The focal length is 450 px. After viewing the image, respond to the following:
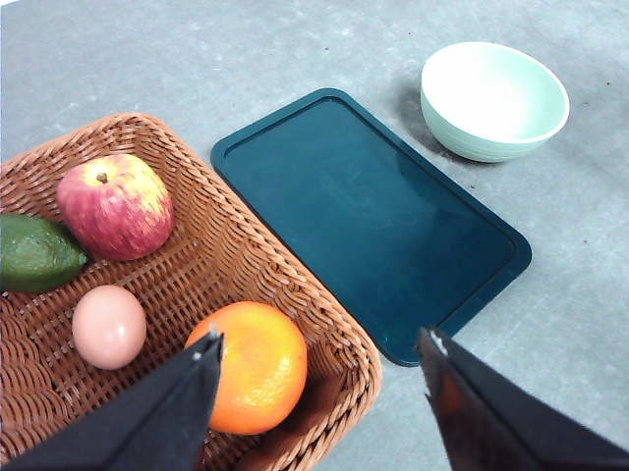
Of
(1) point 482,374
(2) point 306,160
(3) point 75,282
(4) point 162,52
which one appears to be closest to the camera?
(1) point 482,374

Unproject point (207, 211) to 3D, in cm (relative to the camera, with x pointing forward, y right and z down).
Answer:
(33.8, -9.0, -1.8)

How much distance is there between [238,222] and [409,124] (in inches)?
9.42

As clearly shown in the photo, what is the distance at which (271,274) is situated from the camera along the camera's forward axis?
306 millimetres

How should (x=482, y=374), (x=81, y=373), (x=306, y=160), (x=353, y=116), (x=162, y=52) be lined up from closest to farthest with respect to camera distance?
(x=482, y=374)
(x=81, y=373)
(x=306, y=160)
(x=353, y=116)
(x=162, y=52)

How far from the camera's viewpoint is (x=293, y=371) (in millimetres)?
260

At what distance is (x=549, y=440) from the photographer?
0.246 ft

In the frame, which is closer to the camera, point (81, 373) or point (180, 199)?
point (81, 373)

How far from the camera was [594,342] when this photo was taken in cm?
35.1

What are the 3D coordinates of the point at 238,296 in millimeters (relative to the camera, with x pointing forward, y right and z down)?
(338, -67, 47)

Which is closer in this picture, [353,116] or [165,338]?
[165,338]

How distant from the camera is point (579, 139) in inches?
18.76

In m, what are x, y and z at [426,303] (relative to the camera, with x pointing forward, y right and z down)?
(0.356, 0.079, 0.055)

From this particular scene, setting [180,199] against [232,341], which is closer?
[232,341]

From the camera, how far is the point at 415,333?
1.122 ft

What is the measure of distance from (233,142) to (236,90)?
84 millimetres

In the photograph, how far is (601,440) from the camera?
0.075 meters

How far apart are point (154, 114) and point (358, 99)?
0.211 meters

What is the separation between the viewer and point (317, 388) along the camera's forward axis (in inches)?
11.48

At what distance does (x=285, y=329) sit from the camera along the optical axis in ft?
0.890

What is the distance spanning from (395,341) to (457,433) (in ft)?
0.787

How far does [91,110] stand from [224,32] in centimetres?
18.3

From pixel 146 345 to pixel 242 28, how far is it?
0.397 meters
